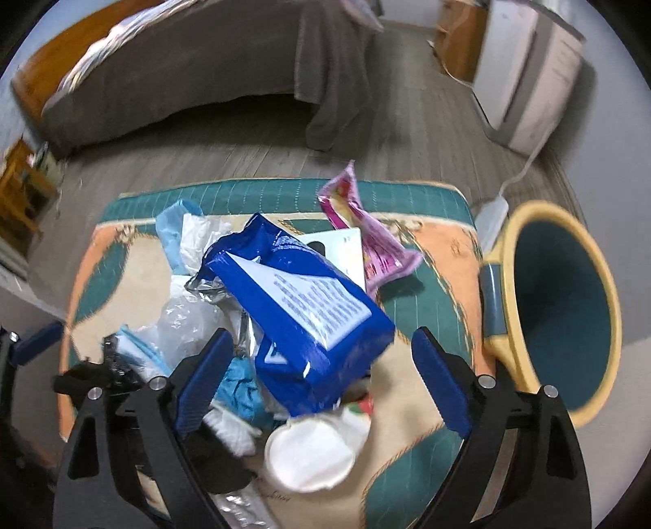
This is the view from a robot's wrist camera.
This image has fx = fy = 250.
Compare the surface at (392, 83) with the surface at (190, 141): which one is closer to the camera? surface at (190, 141)
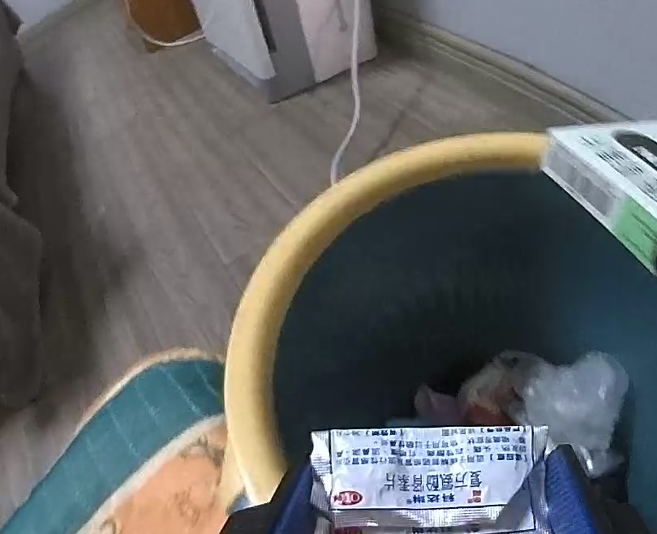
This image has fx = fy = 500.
Compare the surface at (272, 159) with the surface at (650, 91): which one is closer to the camera? surface at (650, 91)
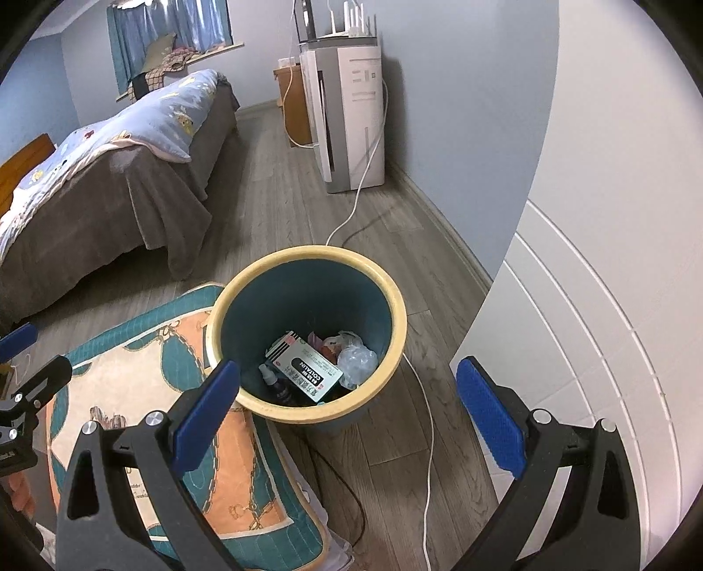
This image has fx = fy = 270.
Compare the surface at (435, 115) with the surface at (379, 139): which one is closer to the camera? surface at (435, 115)
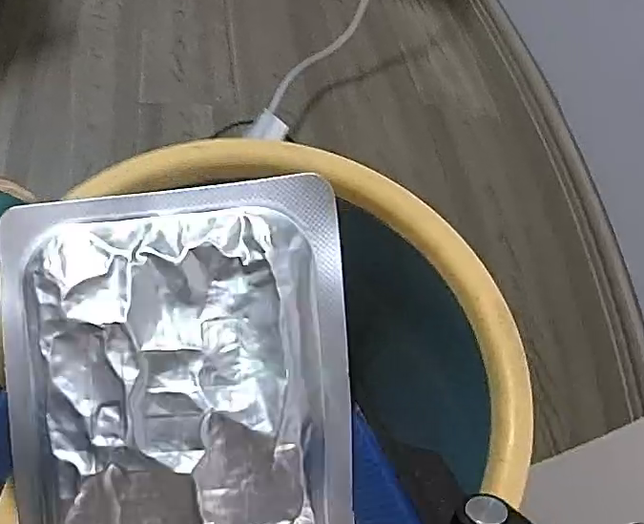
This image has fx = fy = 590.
Compare the surface at (472, 289) with the surface at (551, 460): which one is closer to the camera? surface at (472, 289)
